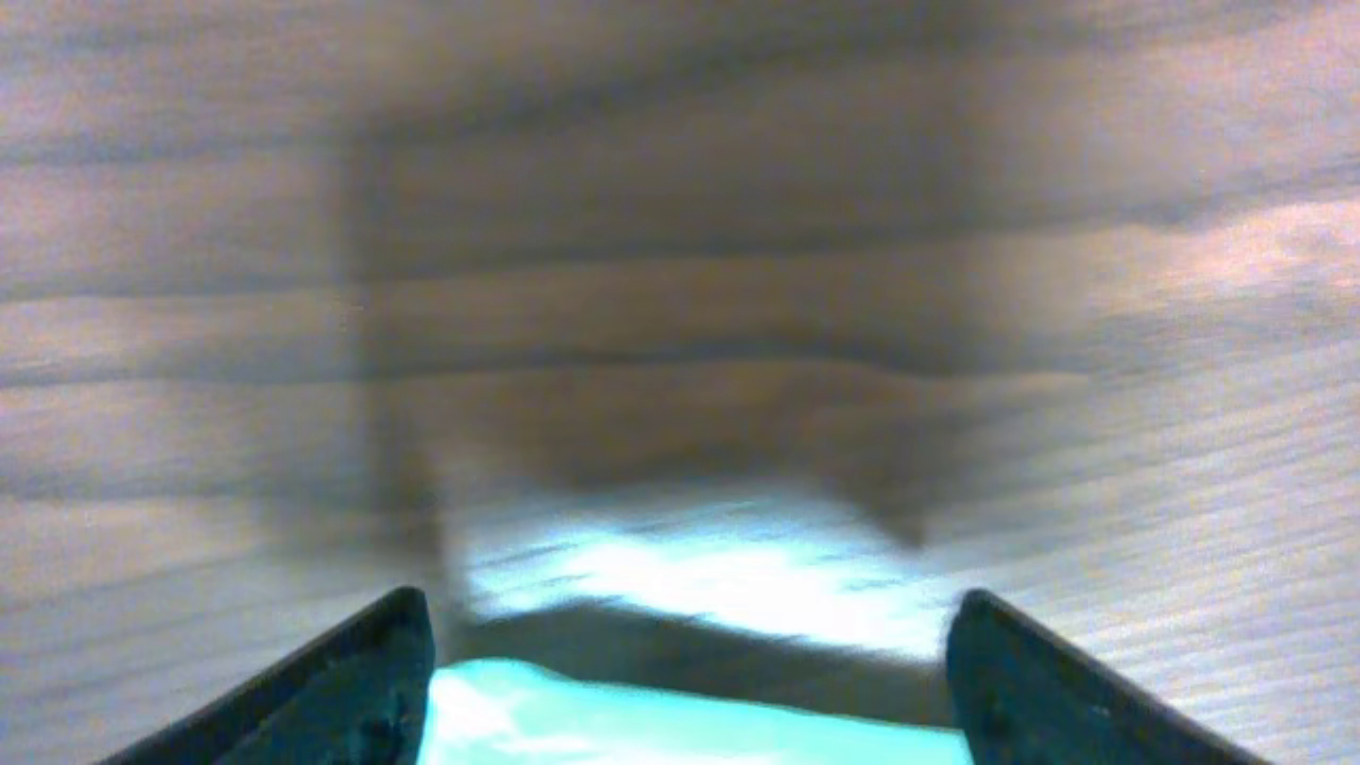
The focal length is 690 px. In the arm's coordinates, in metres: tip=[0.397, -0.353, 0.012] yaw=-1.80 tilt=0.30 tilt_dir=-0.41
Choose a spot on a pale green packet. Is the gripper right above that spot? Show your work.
Pale green packet: at (513, 715)
Where the gripper would land: (673, 587)
Gap right in the picture ≈ -0.025 m
Gap up in the picture ≈ -0.020 m
Picture right, in the arm's axes = (cos(yaw), sin(yaw)) = (cos(-1.80), sin(-1.80)) = (-0.227, -0.974)
Picture up, in the arm's axes = (-sin(yaw), cos(yaw)) = (0.974, -0.227)
Move = gap right × picture right + gap up × picture up = -0.025 × (-0.227, -0.974) + (-0.020) × (0.974, -0.227) = (-0.014, 0.029) m
New position = tip + move = (0.397, -0.353) + (-0.014, 0.029) = (0.383, -0.324) m
Length of the move = √((-0.014)² + 0.029²) = 0.032 m
Lined up (within 0.02 m)? 0.032 ≥ 0.02, so no
